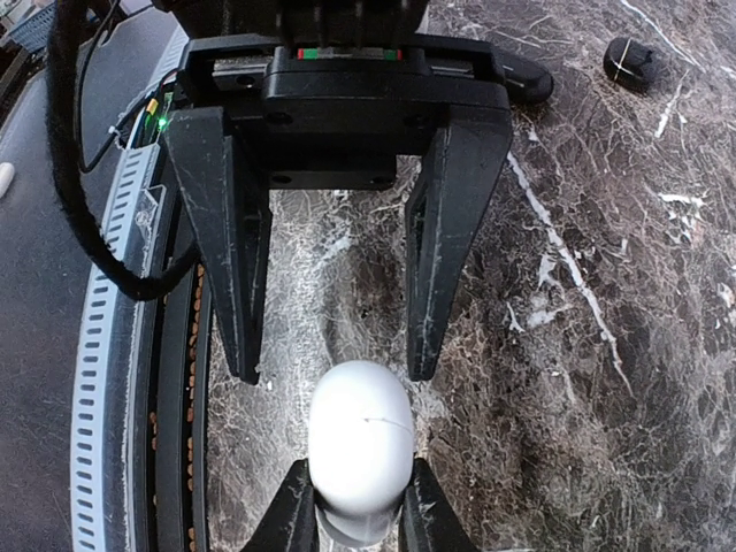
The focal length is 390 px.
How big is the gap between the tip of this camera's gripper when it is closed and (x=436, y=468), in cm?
10.6

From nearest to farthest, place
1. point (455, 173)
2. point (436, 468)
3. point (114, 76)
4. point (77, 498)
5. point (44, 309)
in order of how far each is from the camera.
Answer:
point (455, 173), point (436, 468), point (77, 498), point (44, 309), point (114, 76)

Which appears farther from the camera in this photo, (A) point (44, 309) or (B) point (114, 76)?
(B) point (114, 76)

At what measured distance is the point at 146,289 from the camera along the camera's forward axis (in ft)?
0.372

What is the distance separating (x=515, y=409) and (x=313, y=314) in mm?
123

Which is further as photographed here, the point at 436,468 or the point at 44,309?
the point at 44,309

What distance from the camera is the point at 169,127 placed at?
98mm

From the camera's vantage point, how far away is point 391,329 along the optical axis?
21.2cm

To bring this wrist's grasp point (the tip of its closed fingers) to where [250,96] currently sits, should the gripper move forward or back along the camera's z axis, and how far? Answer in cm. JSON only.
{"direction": "forward", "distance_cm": 1.8}

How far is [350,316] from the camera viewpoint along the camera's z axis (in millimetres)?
220

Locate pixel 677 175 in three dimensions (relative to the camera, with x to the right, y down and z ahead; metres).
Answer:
(0.223, -0.071, 0.204)

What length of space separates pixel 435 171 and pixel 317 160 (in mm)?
54

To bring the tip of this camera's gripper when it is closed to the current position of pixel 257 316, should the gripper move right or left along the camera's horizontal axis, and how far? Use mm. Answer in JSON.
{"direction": "left", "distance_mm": 31}

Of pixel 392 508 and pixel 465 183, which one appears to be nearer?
pixel 392 508

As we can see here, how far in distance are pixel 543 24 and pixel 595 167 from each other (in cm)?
16.5

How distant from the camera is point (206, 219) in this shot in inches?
4.07

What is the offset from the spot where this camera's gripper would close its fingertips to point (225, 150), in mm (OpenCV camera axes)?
(-36, -86, 6)

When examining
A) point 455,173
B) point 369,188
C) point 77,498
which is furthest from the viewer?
point 77,498

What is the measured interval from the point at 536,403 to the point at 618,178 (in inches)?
6.07

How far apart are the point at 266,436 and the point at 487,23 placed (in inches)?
14.34

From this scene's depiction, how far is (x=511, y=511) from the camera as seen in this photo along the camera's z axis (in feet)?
0.539

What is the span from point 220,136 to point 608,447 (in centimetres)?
22.1

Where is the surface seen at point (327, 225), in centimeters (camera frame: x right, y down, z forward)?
(-1.9, -3.2, 24.3)

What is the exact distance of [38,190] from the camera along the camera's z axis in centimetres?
34.1

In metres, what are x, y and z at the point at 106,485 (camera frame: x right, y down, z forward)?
(-0.172, 0.143, 0.207)

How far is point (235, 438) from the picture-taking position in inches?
8.14

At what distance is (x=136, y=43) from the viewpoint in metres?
0.411
